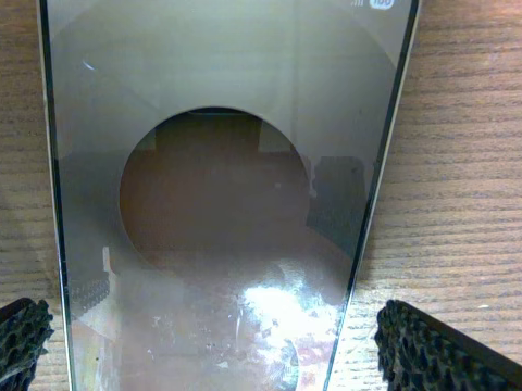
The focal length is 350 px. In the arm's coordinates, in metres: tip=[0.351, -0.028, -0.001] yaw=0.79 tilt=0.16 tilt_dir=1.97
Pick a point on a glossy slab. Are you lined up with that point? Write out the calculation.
Glossy slab: pixel (222, 217)
Going straight down, the gripper lands at: (209, 302)
Gap right in the image ≈ 0.004 m
Gap up in the image ≈ 0.026 m
Image right, in the arm's axes = (cos(yaw), sin(yaw)) = (cos(0.79), sin(0.79)) = (0.704, 0.710)
Image up, in the arm's axes = (-sin(yaw), cos(yaw)) = (-0.710, 0.704)
Move = gap right × image right + gap up × image up = 0.004 × (0.704, 0.710) + 0.026 × (-0.710, 0.704) = (-0.016, 0.021) m
Goal = tip + move = (0.351, -0.028) + (-0.016, 0.021) = (0.335, -0.007) m
Length of the move = √((-0.016)² + 0.021²) = 0.026 m
Lined up (within 0.02 m)? 0.026 ≥ 0.02, so no
